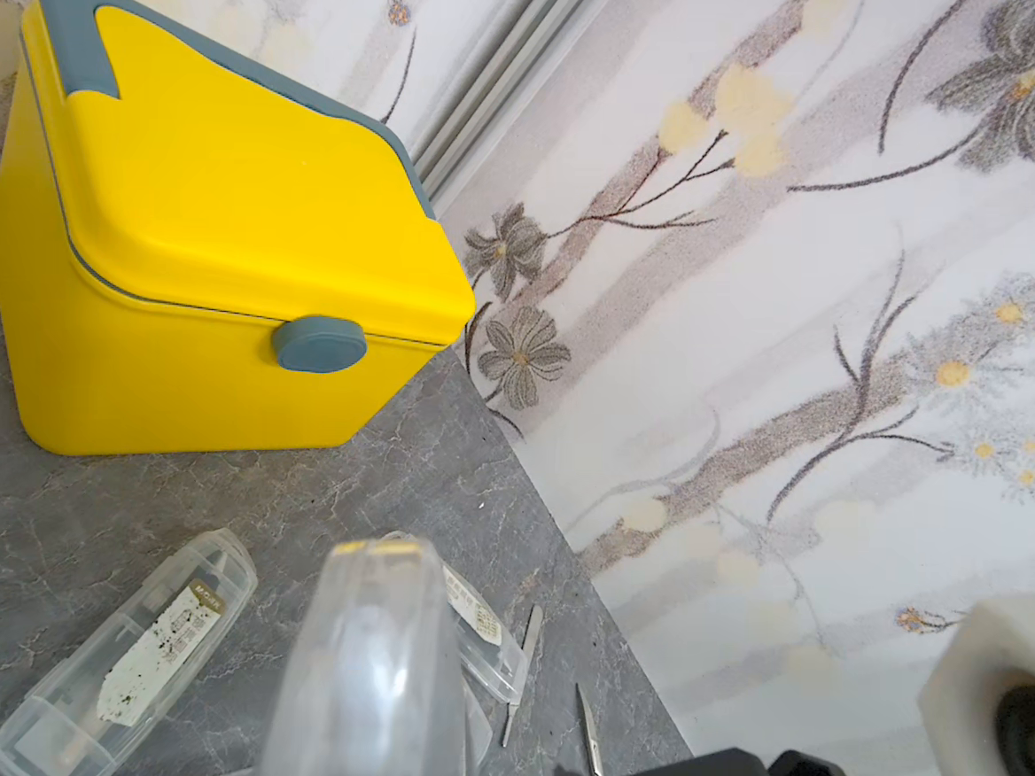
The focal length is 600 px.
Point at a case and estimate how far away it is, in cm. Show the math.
Location: (98, 702)
Edges: (94, 631), (171, 706)
Size in the image = √((171 - 94)² + (706 - 631)²) = 107 px
True size ≈ 4.8 cm
Depth = focal length × true size / size in the image = 600 × 4.8 / 107 = 26.9 cm
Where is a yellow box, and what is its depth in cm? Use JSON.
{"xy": [234, 284], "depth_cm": 24.1}
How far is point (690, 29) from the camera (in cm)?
49.7
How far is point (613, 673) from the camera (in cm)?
52.0
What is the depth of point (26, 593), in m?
0.261
